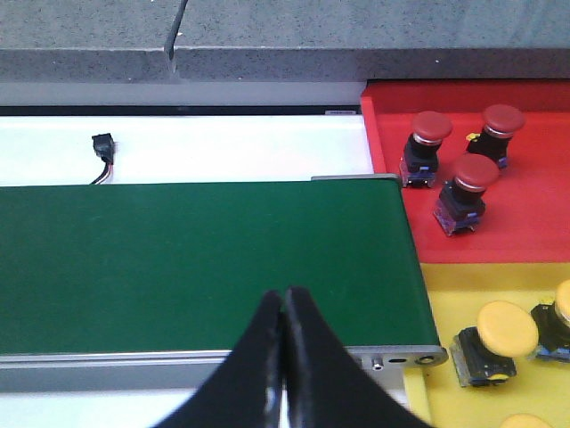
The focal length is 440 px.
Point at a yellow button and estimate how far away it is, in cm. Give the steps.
Location: (508, 329)
Opposite edges: (505, 355), (510, 303)
Span in the image = sqrt((510 - 505)^2 + (355 - 303)^2) = 52 px
Actual span ≈ 3.6 cm
Depth = focal length * actual span / span in the image = 440 * 3.6 / 52 = 30.5 cm
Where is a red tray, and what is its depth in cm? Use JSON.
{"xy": [525, 223], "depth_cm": 42.9}
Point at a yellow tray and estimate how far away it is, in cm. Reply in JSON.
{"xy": [460, 289], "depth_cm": 38.4}
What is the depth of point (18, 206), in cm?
36.4
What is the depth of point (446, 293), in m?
0.385
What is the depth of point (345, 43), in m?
0.472
